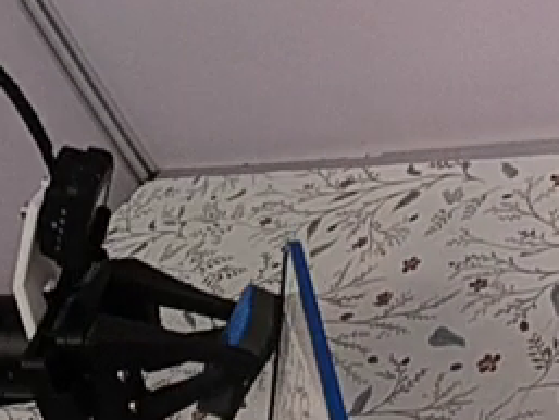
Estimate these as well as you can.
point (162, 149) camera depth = 104.0 cm
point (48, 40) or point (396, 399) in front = point (396, 399)
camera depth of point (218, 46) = 82.5 cm
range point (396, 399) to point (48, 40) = 71.3 cm
